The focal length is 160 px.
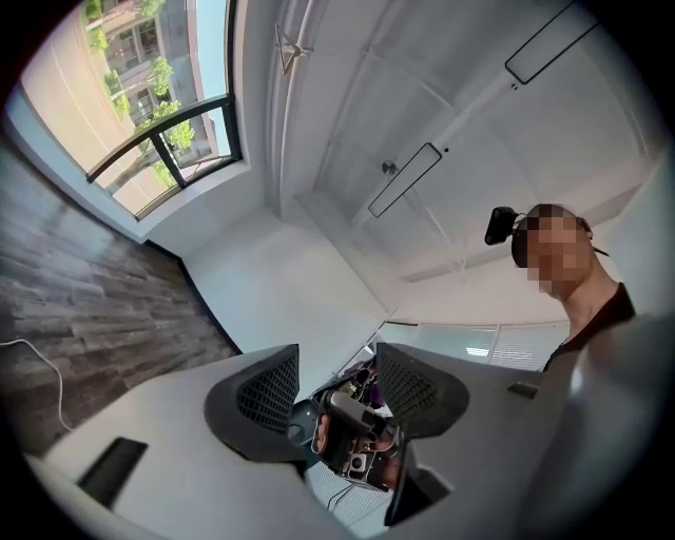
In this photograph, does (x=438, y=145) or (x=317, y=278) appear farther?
(x=317, y=278)

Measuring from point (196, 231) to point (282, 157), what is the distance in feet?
5.721

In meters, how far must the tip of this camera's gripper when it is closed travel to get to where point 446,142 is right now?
2.256

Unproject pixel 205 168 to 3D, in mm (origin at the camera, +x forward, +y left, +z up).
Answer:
(1538, 1728, 1337)

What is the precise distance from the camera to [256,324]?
2265mm

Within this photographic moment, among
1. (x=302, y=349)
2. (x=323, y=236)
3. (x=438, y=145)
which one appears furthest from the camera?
(x=323, y=236)

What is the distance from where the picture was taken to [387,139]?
173.7cm

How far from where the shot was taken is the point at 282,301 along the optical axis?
8.141 ft

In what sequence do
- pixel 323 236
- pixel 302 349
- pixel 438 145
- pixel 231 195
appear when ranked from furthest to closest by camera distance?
pixel 323 236 → pixel 302 349 → pixel 231 195 → pixel 438 145

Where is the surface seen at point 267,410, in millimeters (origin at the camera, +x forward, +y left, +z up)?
(57, 33, -67)

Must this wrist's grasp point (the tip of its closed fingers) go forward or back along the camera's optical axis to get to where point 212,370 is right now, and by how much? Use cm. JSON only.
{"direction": "back", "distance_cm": 6.4}

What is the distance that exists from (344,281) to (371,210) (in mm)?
1353

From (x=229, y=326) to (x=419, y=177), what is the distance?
316.1 centimetres

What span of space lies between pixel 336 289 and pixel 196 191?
2.573 m

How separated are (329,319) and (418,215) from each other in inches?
85.72

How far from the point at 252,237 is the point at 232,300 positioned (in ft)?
3.621

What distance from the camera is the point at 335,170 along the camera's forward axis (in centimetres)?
269.6

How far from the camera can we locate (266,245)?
8.605 feet

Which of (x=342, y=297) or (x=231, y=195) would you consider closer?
(x=231, y=195)

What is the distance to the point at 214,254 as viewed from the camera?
229.3 centimetres

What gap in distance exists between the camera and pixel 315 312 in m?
2.607

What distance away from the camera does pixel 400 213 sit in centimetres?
244.9

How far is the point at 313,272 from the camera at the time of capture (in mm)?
2769

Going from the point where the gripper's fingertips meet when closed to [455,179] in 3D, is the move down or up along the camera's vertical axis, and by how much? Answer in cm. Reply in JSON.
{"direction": "up", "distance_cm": 114.4}

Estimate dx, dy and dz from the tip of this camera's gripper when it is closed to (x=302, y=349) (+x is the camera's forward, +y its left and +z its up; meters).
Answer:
(2.278, 0.557, -1.247)

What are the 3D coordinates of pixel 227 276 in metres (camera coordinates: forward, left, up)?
(2.286, 1.756, -0.123)

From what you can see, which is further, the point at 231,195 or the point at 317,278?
the point at 317,278
